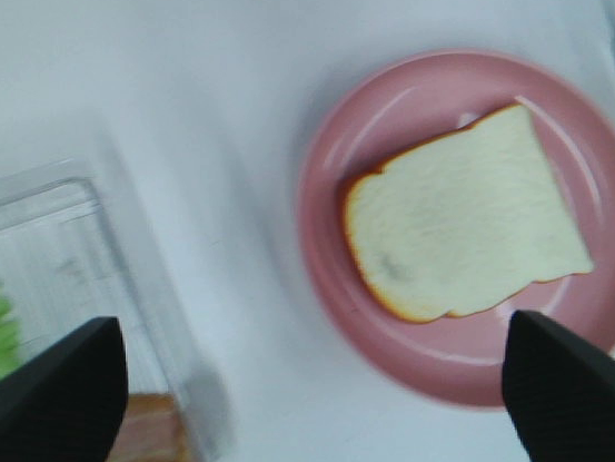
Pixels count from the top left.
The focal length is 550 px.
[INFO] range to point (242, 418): 33 cm
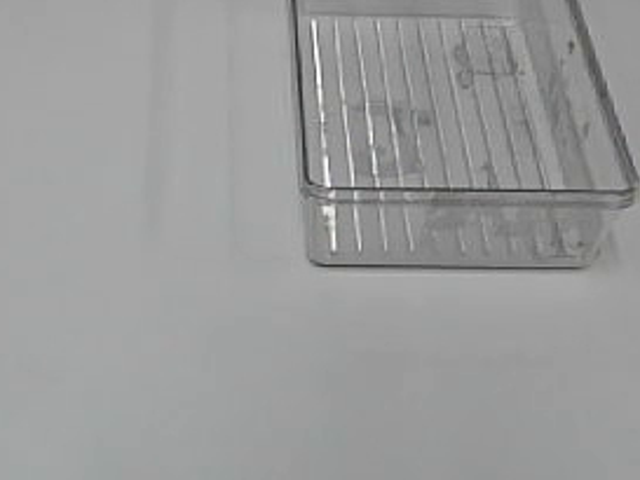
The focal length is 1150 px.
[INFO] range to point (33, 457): 40 cm
